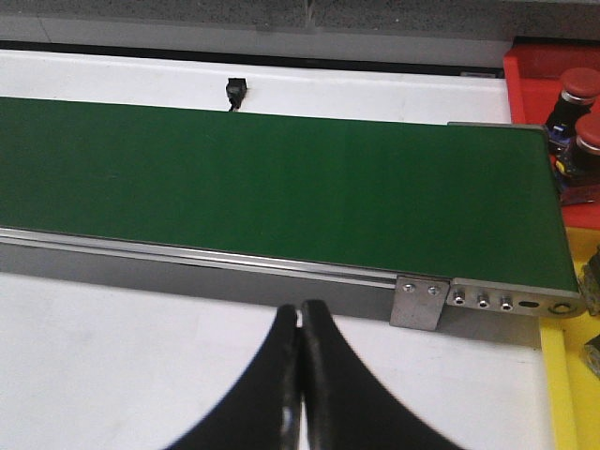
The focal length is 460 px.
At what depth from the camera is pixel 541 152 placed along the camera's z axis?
0.355m

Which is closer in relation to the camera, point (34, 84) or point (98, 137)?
point (98, 137)

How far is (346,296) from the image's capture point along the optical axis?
0.366m

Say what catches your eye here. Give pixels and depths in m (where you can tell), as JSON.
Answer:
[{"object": "small black sensor", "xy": [235, 91], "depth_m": 0.532}, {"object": "yellow tray", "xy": [573, 374], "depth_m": 0.313}, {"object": "red tray", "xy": [554, 75]}, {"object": "metal bracket", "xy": [419, 300], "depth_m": 0.312}, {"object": "belt", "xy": [282, 188], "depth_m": 0.351}]

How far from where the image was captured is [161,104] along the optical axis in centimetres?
54.6

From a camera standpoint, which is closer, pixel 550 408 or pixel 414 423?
pixel 414 423

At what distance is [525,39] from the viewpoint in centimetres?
48.7

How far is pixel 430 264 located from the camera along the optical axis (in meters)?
0.299

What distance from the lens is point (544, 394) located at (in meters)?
0.309

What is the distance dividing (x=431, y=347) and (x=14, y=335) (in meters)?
0.322

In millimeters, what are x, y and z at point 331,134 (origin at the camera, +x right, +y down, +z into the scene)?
(24, -68, 385)

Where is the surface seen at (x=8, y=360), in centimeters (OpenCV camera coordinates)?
(-22.4, 11.1, 35.2)

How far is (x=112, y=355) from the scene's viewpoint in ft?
1.148

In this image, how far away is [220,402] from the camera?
74 millimetres

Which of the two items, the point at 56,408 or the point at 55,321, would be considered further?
the point at 55,321

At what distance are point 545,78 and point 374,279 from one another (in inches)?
14.14

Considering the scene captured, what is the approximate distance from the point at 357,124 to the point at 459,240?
0.451 ft

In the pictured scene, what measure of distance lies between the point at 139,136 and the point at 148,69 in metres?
0.233
